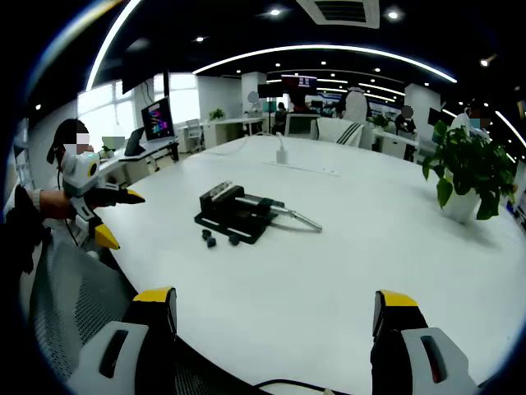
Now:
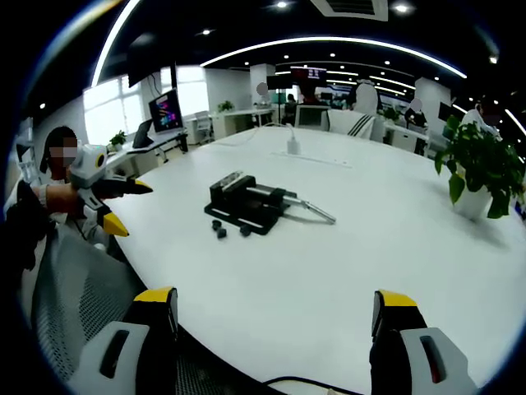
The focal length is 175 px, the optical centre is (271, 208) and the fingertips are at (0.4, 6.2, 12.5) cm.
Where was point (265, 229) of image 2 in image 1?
[254, 238]
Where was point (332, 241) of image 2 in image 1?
[321, 248]
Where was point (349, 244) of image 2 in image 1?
[337, 251]
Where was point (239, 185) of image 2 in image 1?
[228, 195]
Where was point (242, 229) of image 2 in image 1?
[231, 238]
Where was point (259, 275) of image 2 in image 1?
[248, 282]
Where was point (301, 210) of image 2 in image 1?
[288, 219]
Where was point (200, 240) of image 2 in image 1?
[190, 249]
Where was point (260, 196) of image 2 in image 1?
[249, 206]
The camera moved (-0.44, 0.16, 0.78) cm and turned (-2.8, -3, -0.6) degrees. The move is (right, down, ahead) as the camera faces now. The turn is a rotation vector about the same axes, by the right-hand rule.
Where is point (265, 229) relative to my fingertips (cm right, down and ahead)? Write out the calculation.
Same point in image 1: (254, 238)
Lens distortion: small
Without the rotation = (254, 238) rotated by (2.8, 3, 0.6) degrees = (263, 229)
Parallax in x = 263 − 265 = -2 px, too small to triangulate
Depth by eye ≈ 28.3 cm
Right of the camera = (x − centre x) × depth ÷ focal length = (265 − 271) × 28.3 ÷ 175 = -1.0 cm
Down from the camera = (y − centre y) × depth ÷ focal length = (229 − 208) × 28.3 ÷ 175 = 3.4 cm
From the fingertips = (right, down, depth) − fingertips = (-1.0, 3.4, 28.3) − (0.4, 6.2, 12.5) = (-1.4, -2.8, 15.8) cm
Between the fingers? no
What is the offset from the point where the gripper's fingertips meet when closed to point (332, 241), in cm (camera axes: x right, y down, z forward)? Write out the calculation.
Same point in image 1: (321, 248)
Lens distortion: small
Without the rotation = (321, 248) rotated by (2.8, 3, 0.6) degrees = (330, 240)
Parallax in x = 330 − 332 = -2 px, too small to triangulate
Depth by eye ≈ 25.7 cm
Right of the camera ≈ 9.5 cm
Down from the camera ≈ 5.1 cm
From the fingertips = (right, down, depth) − fingertips = (9.5, 5.1, 25.7) − (0.4, 6.2, 12.5) = (9.1, -1.1, 13.2) cm
Between the fingers? no
